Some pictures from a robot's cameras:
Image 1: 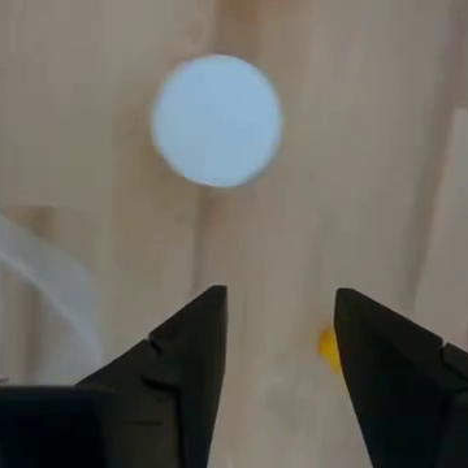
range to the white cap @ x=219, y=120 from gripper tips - 7.5 centimeters
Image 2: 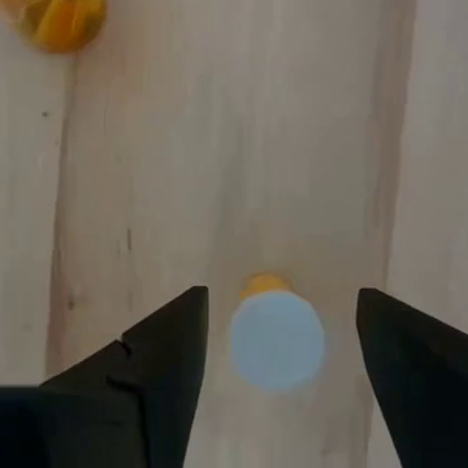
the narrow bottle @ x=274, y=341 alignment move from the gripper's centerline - Left by 0.3 centimeters, down by 1.4 centimeters
